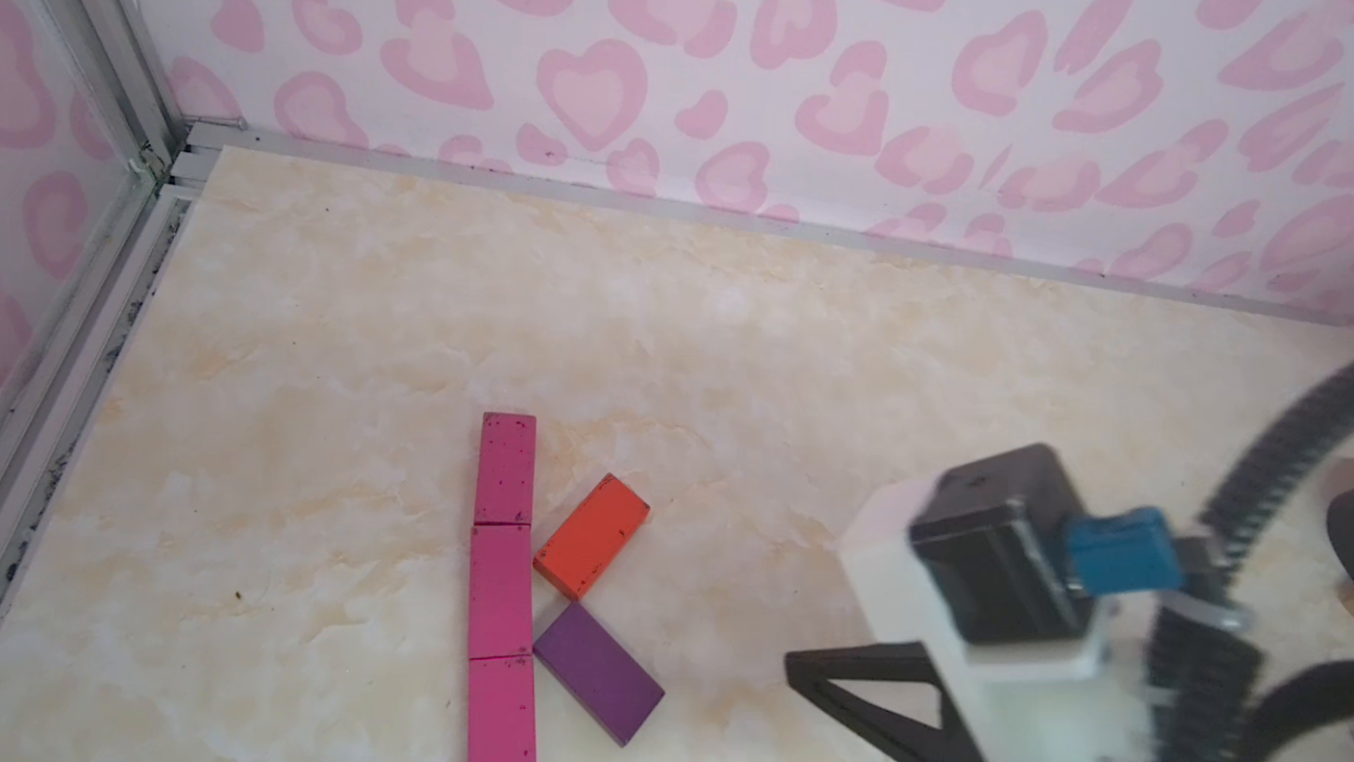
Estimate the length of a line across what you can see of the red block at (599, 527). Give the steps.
True size ≈ 6.2 cm
Edge pixels: (551, 584), (632, 490)
Size in pixels = sqrt((632 - 551)^2 + (584 - 490)^2) = 124 px
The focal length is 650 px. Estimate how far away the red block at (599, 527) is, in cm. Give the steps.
Depth = focal length * true size / size in pixels = 650 * 6.2 / 124 = 32.5 cm
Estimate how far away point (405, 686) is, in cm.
29.3
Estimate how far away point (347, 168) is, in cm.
43.3
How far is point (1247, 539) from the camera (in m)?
0.11
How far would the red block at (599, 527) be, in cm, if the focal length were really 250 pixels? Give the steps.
Depth = focal length * true size / size in pixels = 250 * 6.2 / 124 = 12.5 cm
